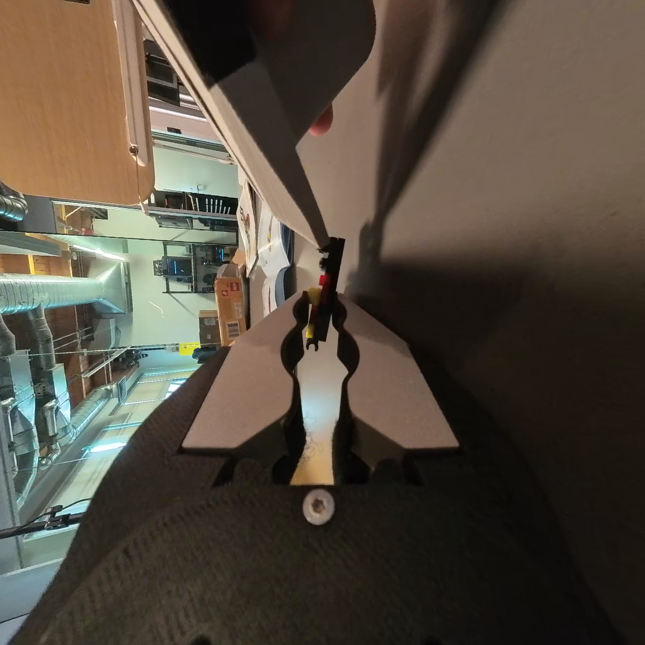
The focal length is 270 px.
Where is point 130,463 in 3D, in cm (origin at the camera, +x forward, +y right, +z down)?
(6.0, -4.3, 3.1)

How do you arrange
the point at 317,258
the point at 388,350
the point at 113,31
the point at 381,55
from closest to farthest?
the point at 388,350
the point at 381,55
the point at 317,258
the point at 113,31

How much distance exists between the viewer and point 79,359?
4600mm

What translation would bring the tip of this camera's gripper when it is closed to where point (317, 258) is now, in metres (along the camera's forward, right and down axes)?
(0.034, -0.003, -0.029)

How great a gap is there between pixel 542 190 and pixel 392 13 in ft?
0.345

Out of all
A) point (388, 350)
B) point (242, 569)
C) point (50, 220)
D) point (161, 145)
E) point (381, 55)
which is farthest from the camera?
point (50, 220)

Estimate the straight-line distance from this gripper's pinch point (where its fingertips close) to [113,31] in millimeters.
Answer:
533

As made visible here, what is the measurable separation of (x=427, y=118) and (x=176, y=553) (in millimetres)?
133

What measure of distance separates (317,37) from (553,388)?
115 mm

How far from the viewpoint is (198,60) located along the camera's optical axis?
65mm

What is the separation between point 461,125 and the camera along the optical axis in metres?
0.081

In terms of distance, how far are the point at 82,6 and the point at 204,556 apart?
0.641 meters

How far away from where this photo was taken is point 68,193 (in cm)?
43.4

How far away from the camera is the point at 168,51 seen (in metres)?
0.091

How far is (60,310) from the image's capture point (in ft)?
14.346

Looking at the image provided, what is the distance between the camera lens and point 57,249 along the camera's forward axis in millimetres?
3231

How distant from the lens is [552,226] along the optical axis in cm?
6.0

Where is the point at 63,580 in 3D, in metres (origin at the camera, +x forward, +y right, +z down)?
(0.045, -0.043, 0.043)

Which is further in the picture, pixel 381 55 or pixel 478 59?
pixel 381 55

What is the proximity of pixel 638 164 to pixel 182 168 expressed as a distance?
4.956m

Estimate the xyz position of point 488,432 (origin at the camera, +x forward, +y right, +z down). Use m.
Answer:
(0.068, 0.042, 0.028)

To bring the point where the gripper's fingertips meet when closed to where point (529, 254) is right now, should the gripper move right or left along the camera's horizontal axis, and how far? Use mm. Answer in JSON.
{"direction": "right", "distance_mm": 49}

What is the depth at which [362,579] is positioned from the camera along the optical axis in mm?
42

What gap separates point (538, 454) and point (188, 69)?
135mm

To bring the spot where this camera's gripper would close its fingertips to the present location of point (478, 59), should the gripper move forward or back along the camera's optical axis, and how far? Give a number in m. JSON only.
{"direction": "back", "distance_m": 0.077}

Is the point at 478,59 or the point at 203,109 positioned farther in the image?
the point at 203,109
